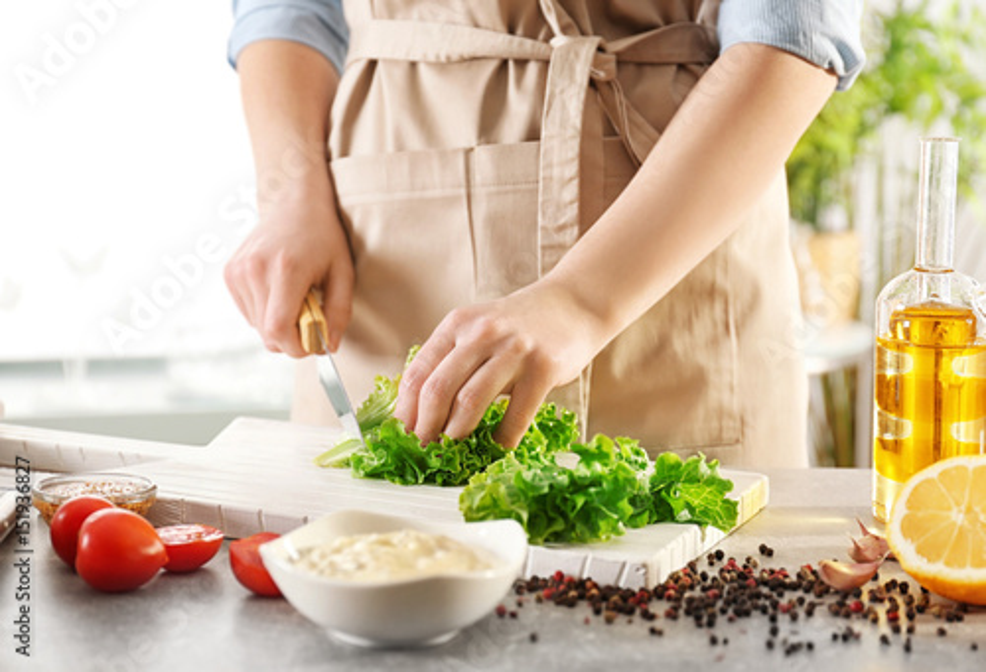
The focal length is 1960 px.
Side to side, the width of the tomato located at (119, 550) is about 4.4 centimeters.
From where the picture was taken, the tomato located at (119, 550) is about 103.0 centimeters away.
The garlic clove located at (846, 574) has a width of 1.5 centimeters.
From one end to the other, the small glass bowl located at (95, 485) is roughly 7.3 centimeters.
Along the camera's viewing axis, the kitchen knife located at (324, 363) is 134.2 centimeters out.
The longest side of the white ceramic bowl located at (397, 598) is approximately 11.7 centimeters.
